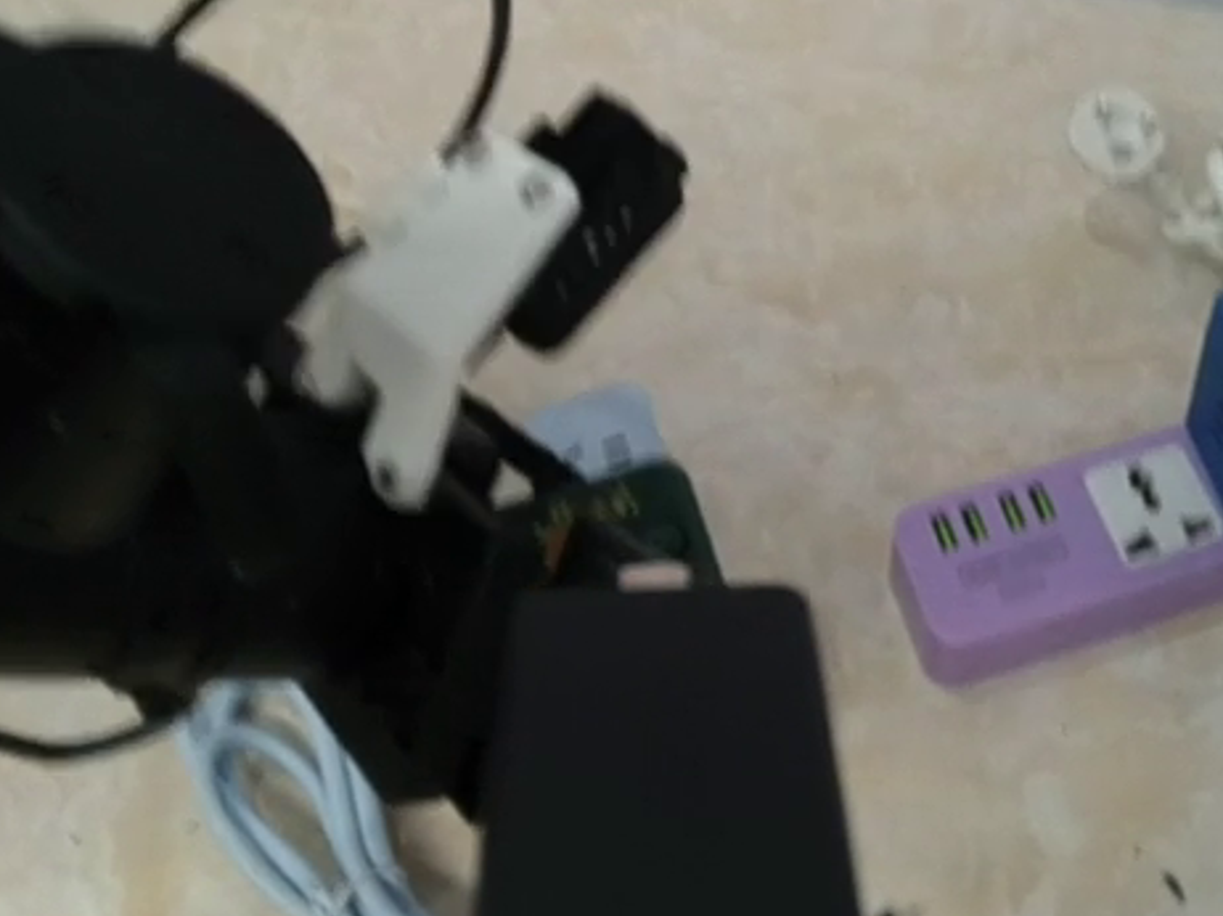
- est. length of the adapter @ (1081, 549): 101 millimeters
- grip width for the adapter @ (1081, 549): 54 millimeters
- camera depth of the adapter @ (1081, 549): 382 millimeters
